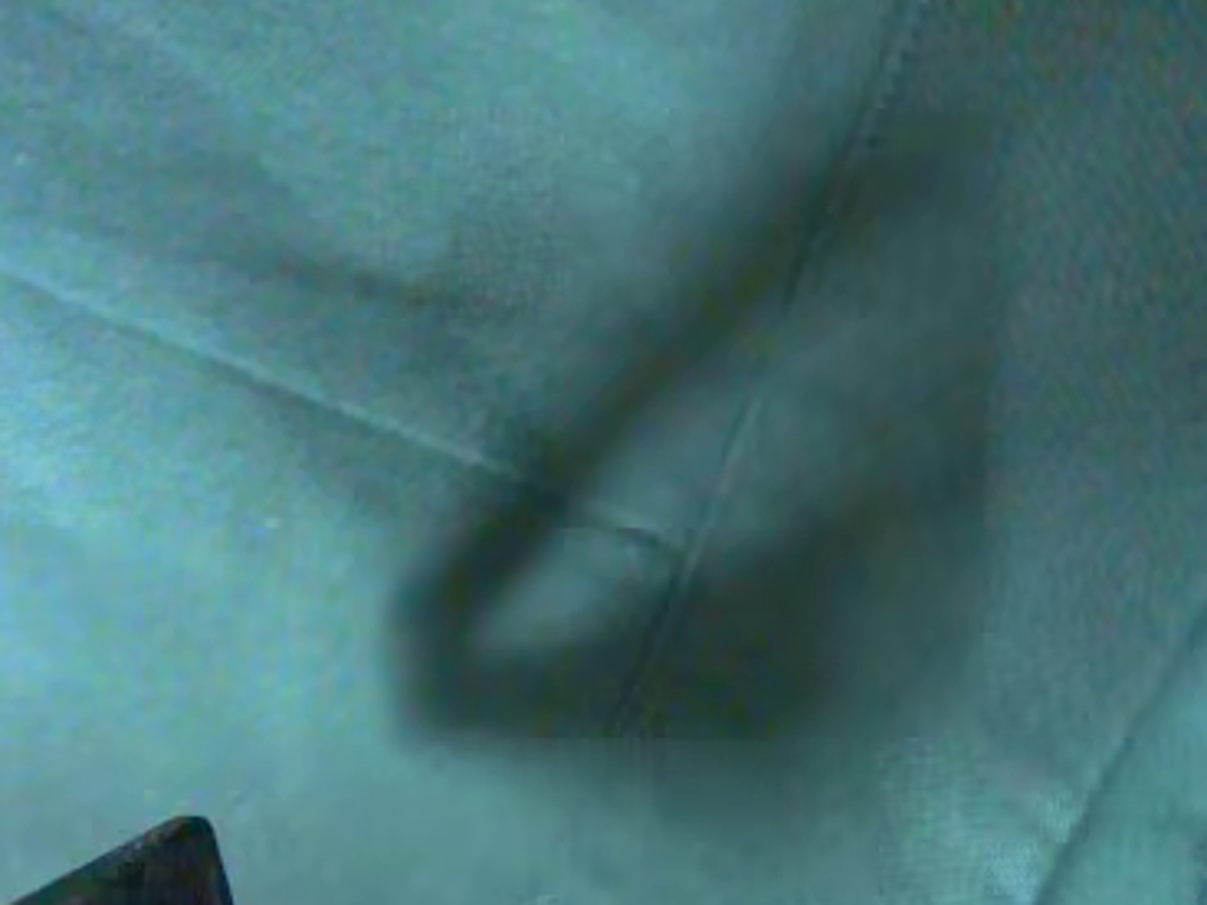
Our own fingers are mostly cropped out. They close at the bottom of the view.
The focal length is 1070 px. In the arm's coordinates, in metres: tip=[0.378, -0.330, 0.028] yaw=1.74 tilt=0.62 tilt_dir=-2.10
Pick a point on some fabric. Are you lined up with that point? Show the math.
Fabric: at (726, 421)
Spot straight below the gripper: (822, 831)
Error right in the picture ≈ -0.006 m
Error up in the picture ≈ 0.041 m
Picture right, in the arm's axes = (cos(yaw), sin(yaw)) = (cos(1.74), sin(1.74)) = (-0.168, 0.986)
Picture up, in the arm's axes = (-sin(yaw), cos(yaw)) = (-0.986, -0.168)
Move = error right × picture right + error up × picture up = -0.006 × (-0.168, 0.986) + 0.041 × (-0.986, -0.168) = (-0.039, -0.013) m
Goal = tip + move = (0.378, -0.330) + (-0.039, -0.013) = (0.339, -0.343) m
Distance to move = √((-0.039)² + (-0.013)²) = 0.041 m
Lined up (within 0.02 m)? 0.041 ≥ 0.02, so no
